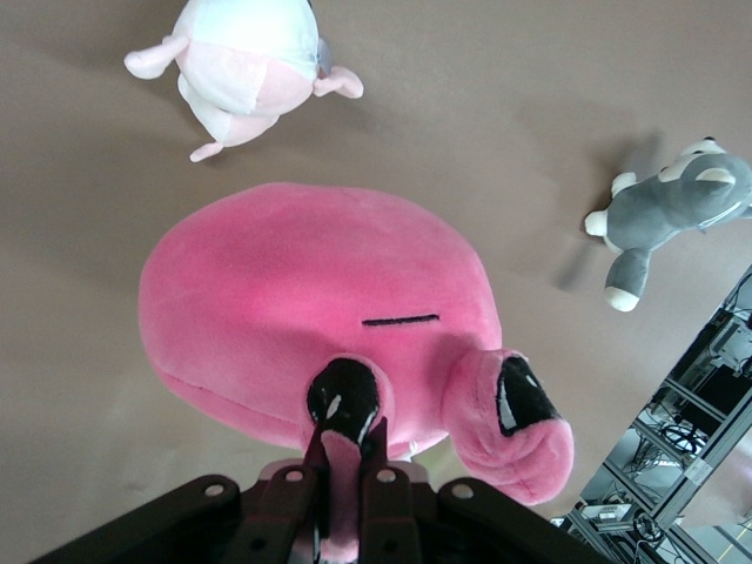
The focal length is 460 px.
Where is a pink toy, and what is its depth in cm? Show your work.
Pixel: (301, 306)
Endpoints: (236, 428), (490, 292)
Size in pixels = √((490 - 236)² + (428 - 292)²) = 288 px
Physical size ≈ 11.2 cm
Distance from the camera = focal length × physical size / size in pixels = 460 × 11.2 / 288 = 17.9 cm
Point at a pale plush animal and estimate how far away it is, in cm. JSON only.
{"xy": [703, 190], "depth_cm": 60.2}
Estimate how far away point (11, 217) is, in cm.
42.7
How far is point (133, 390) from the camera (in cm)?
55.3
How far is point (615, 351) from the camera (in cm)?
94.4
